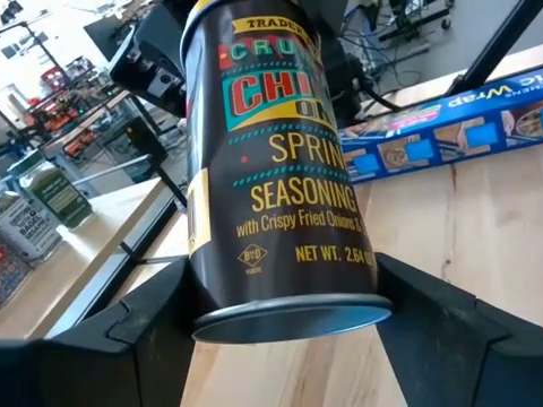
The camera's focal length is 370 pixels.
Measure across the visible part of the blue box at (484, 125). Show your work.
True size ≈ 7.3 cm
Endpoints: (474, 91), (493, 152)
Size in the image = √((493 - 474)² + (152 - 91)²) = 64 px
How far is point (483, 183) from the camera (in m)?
0.388
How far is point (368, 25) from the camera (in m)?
2.623
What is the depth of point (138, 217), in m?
0.429
